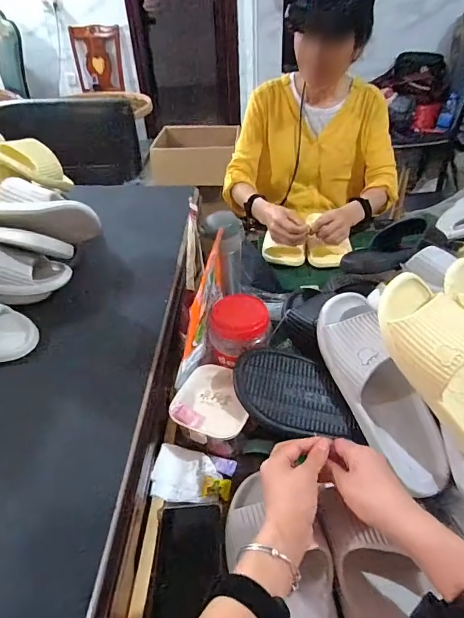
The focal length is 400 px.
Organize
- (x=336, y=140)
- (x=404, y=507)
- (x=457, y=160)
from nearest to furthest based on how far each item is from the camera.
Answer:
1. (x=404, y=507)
2. (x=336, y=140)
3. (x=457, y=160)

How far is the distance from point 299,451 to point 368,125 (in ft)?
3.009

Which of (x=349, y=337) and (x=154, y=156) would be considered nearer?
(x=349, y=337)

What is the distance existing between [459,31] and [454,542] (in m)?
2.533

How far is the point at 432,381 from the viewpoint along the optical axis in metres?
0.456

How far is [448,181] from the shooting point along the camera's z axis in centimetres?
239.2

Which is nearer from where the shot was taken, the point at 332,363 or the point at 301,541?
the point at 301,541

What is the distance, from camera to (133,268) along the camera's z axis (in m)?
0.728

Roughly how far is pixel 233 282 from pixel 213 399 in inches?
8.73

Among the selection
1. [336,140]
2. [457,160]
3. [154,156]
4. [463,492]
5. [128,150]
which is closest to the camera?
[463,492]

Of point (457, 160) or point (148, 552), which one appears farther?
point (457, 160)

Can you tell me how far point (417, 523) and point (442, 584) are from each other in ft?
0.147

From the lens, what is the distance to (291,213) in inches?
35.26

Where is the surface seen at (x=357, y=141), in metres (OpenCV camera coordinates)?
(0.334, -0.447, 1.055)

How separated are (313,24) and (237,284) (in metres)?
0.588

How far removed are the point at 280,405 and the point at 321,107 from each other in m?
0.863

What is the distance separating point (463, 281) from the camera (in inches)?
20.50

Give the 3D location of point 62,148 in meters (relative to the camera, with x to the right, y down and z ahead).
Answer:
(-0.538, -0.511, 1.257)

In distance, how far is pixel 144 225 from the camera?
95.0cm

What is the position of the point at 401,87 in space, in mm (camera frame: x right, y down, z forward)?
(929, -1210, 2168)

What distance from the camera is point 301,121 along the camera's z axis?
105.8cm

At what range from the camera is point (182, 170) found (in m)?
2.180

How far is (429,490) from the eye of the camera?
0.478m
